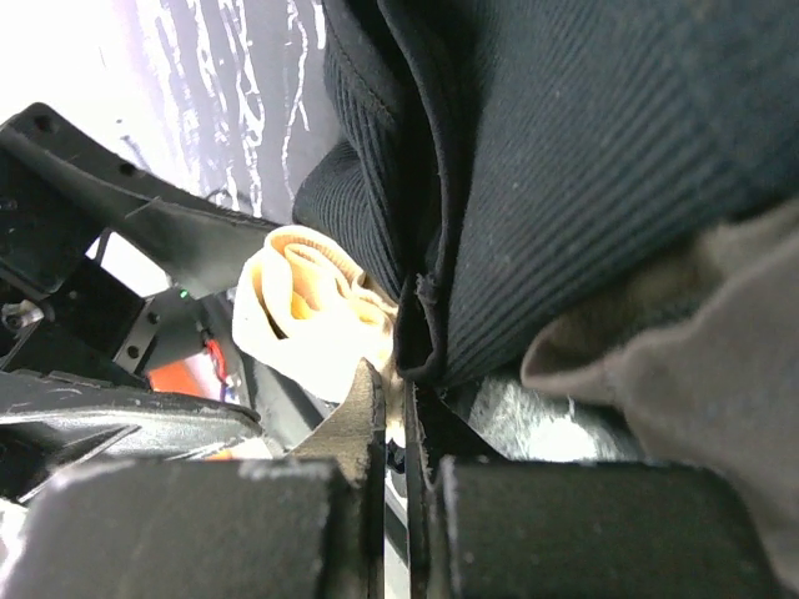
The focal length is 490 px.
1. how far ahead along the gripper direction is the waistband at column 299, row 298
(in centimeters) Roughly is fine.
1
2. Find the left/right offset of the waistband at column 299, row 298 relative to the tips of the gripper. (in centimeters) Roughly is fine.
left: 3
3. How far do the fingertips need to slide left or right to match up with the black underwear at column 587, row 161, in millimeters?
right: 28
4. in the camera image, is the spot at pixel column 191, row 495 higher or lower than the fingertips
lower
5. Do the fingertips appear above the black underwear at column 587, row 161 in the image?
no
